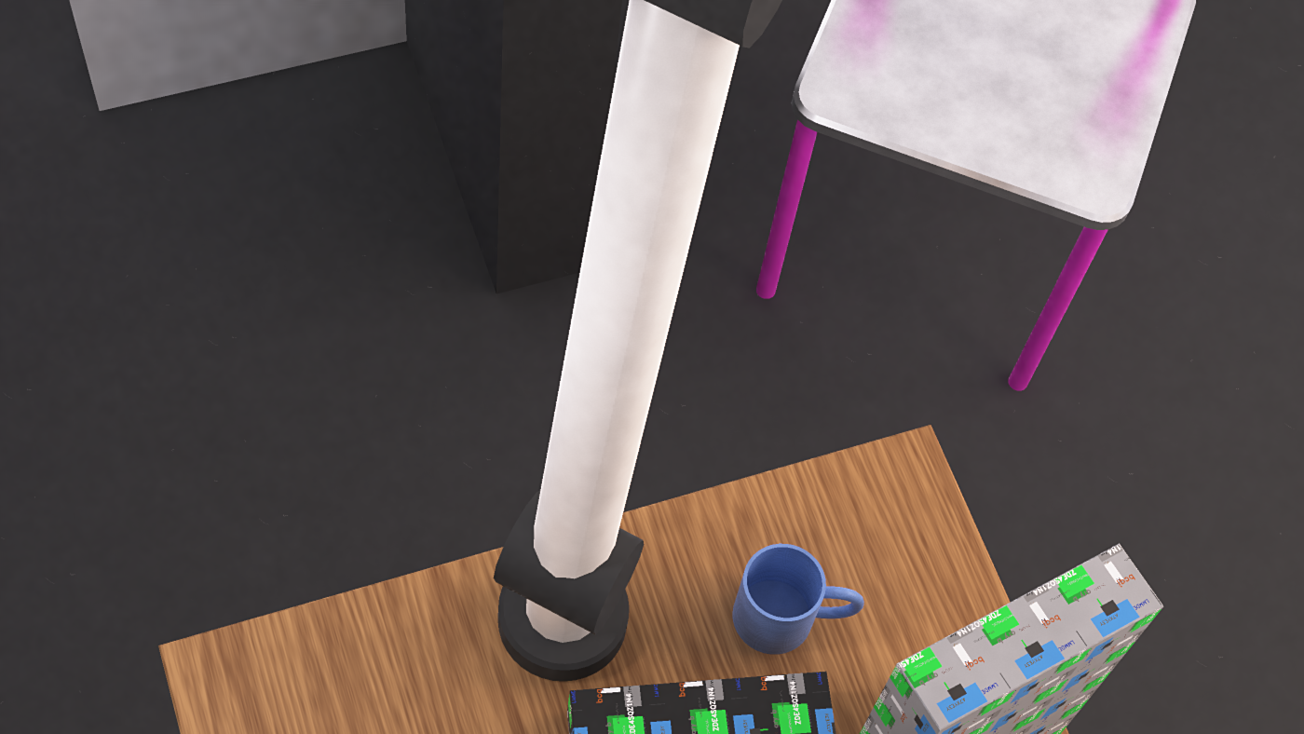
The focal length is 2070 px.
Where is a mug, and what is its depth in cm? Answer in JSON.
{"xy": [785, 599], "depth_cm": 175.5}
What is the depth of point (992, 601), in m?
1.77
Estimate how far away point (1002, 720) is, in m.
1.51
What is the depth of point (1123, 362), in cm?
295.7
